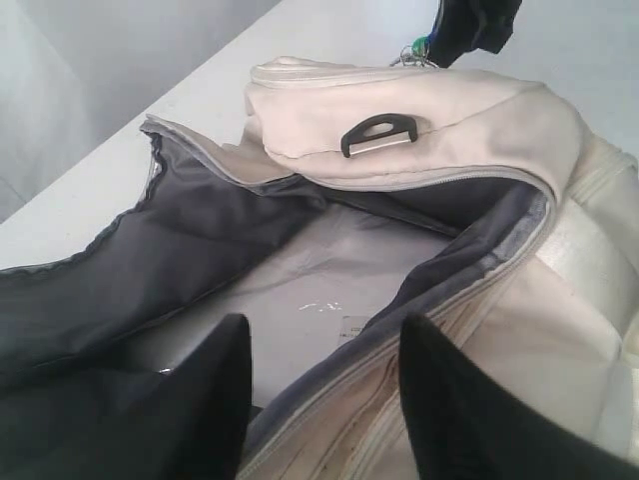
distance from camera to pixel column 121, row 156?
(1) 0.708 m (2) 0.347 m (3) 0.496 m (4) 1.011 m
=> 1
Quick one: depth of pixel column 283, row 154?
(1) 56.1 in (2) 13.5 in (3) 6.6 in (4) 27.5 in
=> 2
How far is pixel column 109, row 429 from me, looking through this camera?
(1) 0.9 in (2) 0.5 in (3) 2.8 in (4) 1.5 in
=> 3
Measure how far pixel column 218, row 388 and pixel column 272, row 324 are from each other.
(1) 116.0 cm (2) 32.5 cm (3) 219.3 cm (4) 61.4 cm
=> 2
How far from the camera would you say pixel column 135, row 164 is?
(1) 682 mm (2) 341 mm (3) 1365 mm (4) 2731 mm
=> 1
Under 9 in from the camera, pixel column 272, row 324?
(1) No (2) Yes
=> 1
